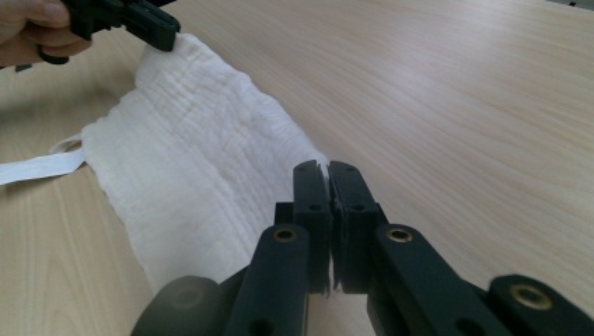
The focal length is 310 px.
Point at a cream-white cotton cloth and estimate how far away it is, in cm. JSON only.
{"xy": [196, 147], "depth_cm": 24.5}
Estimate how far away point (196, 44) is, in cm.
25.6
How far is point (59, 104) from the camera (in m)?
0.342
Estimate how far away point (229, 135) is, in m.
0.228
